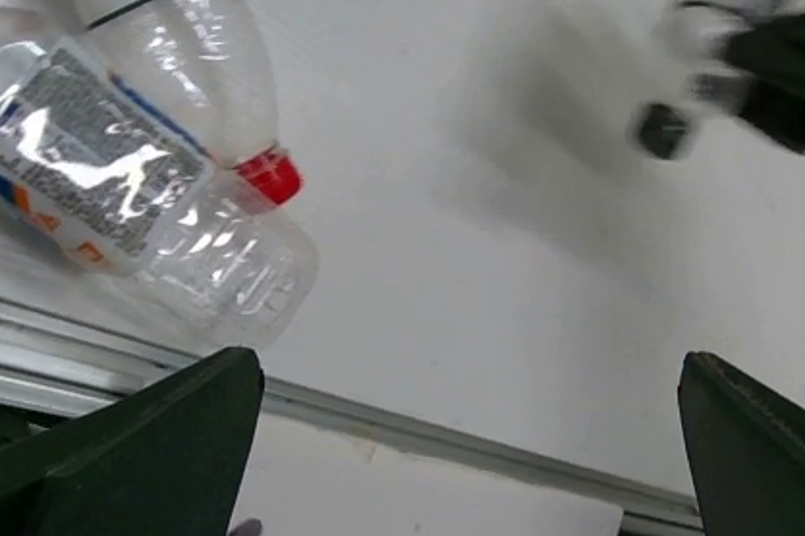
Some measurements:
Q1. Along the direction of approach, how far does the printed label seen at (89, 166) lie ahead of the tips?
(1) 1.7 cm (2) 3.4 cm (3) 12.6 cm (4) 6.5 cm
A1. 3

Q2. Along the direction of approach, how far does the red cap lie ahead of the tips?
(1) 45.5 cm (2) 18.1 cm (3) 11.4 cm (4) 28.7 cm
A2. 2

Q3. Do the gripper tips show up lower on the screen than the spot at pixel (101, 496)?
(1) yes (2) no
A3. 2

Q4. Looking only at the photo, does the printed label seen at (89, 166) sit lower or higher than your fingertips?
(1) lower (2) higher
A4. 2

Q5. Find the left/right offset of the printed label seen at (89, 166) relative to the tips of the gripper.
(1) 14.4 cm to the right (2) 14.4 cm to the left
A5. 2

